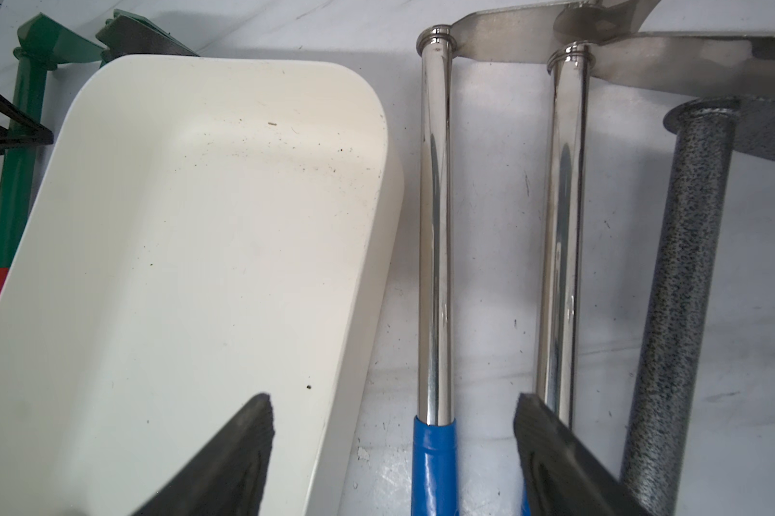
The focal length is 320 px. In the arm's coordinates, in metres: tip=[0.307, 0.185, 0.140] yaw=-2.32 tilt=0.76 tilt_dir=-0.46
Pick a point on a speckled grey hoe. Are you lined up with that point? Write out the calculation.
Speckled grey hoe: at (681, 289)
Going straight down, the gripper lands at: (443, 365)
Offset right in the picture ≈ 0.120 m
Offset up in the picture ≈ 0.040 m
Picture right, in the arm's axes = (cos(yaw), sin(yaw)) = (cos(-2.32), sin(-2.32)) = (-0.681, -0.732)
Picture up, in the arm's axes = (-sin(yaw), cos(yaw)) = (0.732, -0.681)
Move = offset right × picture right + offset up × picture up = 0.120 × (-0.681, -0.732) + 0.040 × (0.732, -0.681) = (-0.052, -0.115) m
Goal = tip + move = (0.307, 0.185) + (-0.052, -0.115) = (0.255, 0.070) m
Distance to move = √((-0.052)² + (-0.115)²) = 0.126 m
Lined up (within 0.02 m)? 0.126 ≥ 0.02, so no
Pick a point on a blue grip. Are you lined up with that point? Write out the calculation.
Blue grip: at (435, 468)
Going straight down, the gripper lands at: (443, 365)
Offset right in the picture ≈ -0.006 m
Offset up in the picture ≈ -0.052 m
Picture right, in the arm's axes = (cos(yaw), sin(yaw)) = (cos(-2.32), sin(-2.32)) = (-0.681, -0.732)
Picture up, in the arm's axes = (-sin(yaw), cos(yaw)) = (0.732, -0.681)
Move = offset right × picture right + offset up × picture up = -0.006 × (-0.681, -0.732) + (-0.052) × (0.732, -0.681) = (-0.034, 0.040) m
Goal = tip + move = (0.307, 0.185) + (-0.034, 0.040) = (0.273, 0.225) m
Distance to move = √((-0.034)² + 0.040²) = 0.052 m
Lined up (within 0.02 m)? 0.052 ≥ 0.02, so no
